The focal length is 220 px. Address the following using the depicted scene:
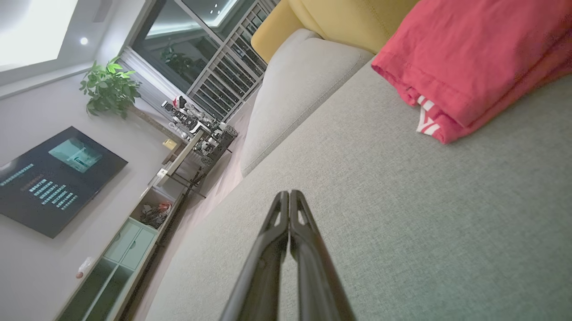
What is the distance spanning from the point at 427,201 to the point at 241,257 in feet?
0.827

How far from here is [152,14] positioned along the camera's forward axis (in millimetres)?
3266

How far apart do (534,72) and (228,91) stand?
4088 mm

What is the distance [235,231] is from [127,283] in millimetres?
2359

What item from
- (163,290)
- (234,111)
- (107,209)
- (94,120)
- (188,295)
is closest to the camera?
(188,295)

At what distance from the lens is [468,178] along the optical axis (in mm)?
161

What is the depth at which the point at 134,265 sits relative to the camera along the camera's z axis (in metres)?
2.055

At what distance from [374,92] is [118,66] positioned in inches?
164.32

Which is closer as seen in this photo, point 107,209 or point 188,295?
point 188,295

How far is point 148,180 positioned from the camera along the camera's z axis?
2938 millimetres

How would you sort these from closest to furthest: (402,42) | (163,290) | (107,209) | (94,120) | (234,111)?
(402,42)
(163,290)
(107,209)
(94,120)
(234,111)

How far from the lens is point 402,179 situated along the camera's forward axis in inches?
7.82

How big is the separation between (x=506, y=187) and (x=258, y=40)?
2812 millimetres

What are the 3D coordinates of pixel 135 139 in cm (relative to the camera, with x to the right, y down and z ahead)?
(-214.9, -29.2, 314.6)

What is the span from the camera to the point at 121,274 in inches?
79.41

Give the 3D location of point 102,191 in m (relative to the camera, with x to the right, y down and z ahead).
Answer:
(-2.079, 0.361, 2.464)

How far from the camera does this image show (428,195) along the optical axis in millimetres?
176

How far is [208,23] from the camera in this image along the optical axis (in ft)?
10.996

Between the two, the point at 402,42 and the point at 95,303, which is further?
the point at 95,303

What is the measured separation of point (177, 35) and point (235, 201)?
392.9cm

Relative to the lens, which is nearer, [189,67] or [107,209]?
[107,209]

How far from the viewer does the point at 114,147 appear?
2.861 meters

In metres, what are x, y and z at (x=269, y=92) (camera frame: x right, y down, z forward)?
(-0.080, -0.337, 1.105)
